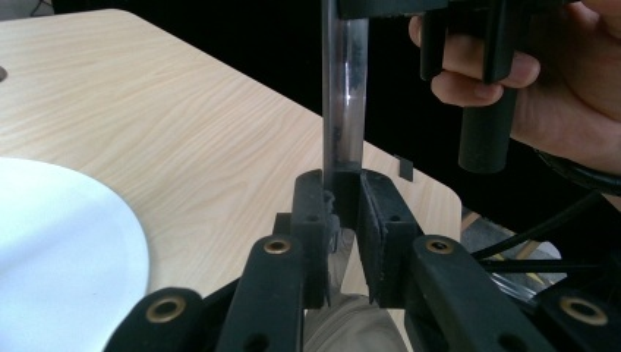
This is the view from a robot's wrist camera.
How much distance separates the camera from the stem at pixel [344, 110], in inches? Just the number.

3.6

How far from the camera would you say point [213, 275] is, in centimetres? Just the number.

24.6

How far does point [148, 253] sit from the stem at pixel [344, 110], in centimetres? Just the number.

20.1

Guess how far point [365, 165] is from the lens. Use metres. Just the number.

0.425

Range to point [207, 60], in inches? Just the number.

18.7

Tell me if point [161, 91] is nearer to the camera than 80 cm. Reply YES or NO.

YES

